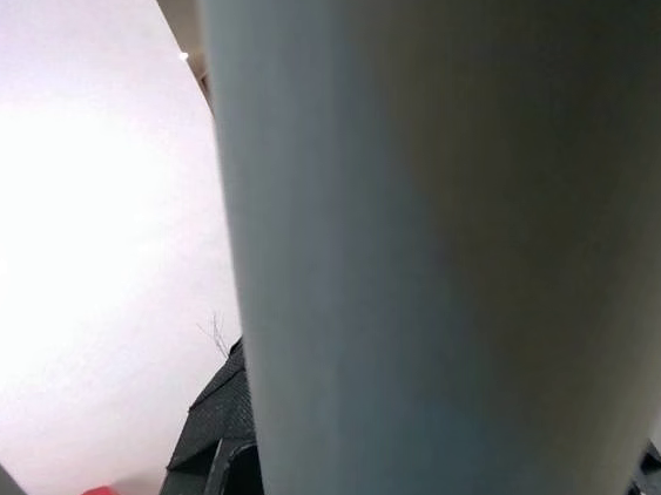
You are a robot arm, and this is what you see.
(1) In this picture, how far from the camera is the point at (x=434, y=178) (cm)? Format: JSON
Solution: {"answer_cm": 3.6}
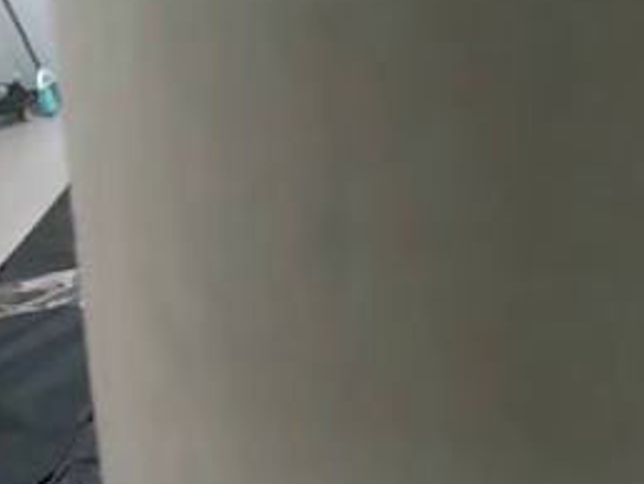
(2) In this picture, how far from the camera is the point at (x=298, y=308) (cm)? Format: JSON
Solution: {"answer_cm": 5.3}
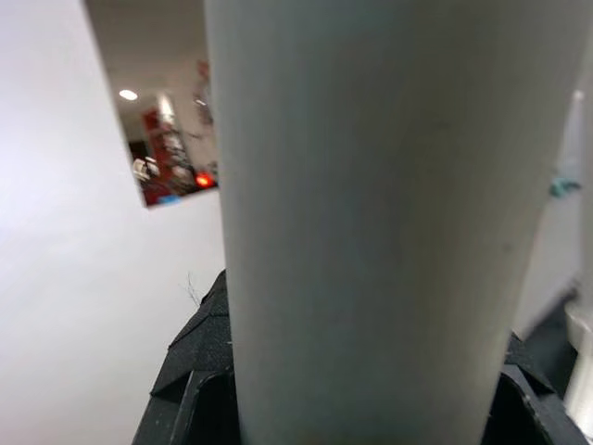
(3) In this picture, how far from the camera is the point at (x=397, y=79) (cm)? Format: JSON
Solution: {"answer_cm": 4.0}
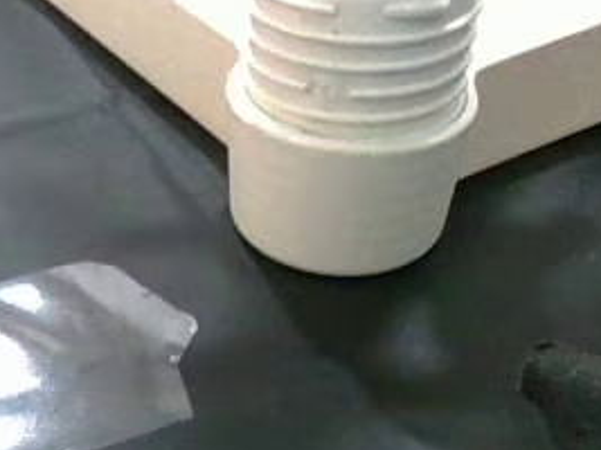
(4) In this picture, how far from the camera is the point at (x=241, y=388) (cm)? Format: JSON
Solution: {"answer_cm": 18.5}
